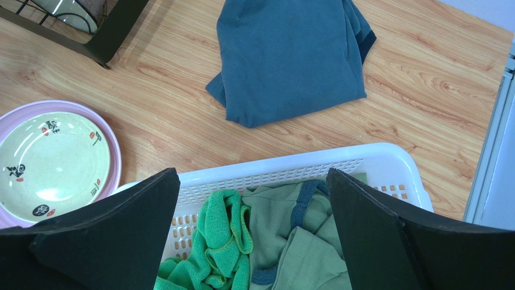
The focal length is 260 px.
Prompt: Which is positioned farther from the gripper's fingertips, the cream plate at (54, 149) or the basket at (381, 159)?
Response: The cream plate.

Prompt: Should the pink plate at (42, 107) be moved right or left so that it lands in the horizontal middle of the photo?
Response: Right.

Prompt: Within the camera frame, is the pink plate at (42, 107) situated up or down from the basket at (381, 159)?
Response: Up.

